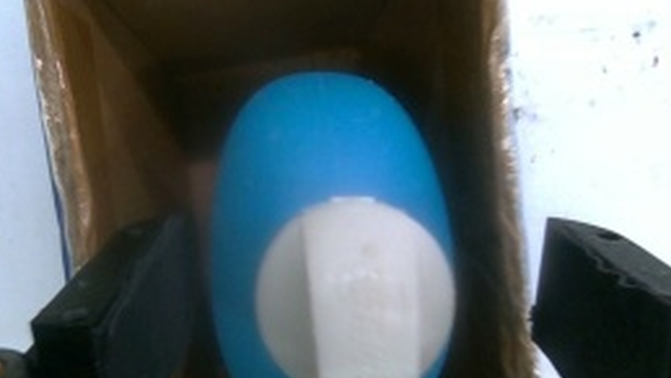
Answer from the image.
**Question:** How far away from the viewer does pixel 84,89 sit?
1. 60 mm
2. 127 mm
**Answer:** 2. 127 mm

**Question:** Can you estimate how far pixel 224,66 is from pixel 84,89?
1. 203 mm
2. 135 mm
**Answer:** 2. 135 mm

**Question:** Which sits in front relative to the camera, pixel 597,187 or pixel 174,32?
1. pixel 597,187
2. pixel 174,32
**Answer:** 2. pixel 174,32

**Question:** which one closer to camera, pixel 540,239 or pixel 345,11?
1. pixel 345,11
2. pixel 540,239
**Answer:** 1. pixel 345,11

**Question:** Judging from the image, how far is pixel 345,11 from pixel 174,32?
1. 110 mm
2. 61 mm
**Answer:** 2. 61 mm

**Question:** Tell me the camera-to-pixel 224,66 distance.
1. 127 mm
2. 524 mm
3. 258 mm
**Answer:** 3. 258 mm

